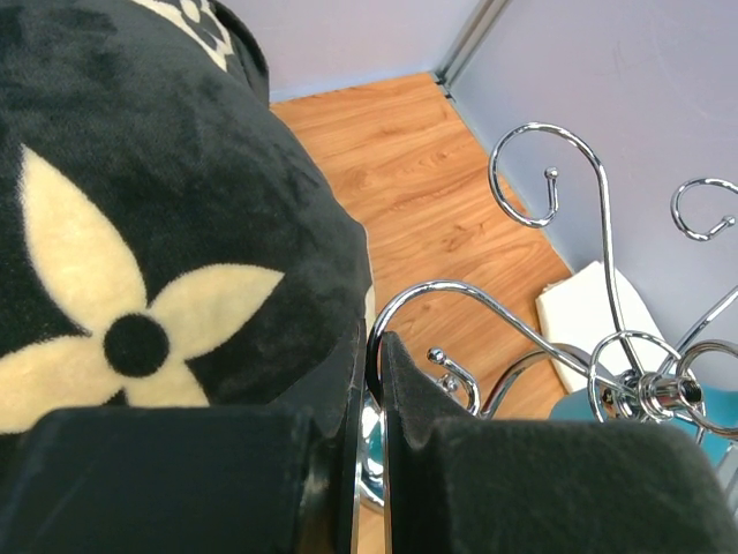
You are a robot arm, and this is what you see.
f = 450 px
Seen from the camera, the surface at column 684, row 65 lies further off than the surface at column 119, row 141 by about 31 cm.
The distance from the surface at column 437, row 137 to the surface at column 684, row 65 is 32 cm.
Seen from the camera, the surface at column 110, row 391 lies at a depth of 23 cm.
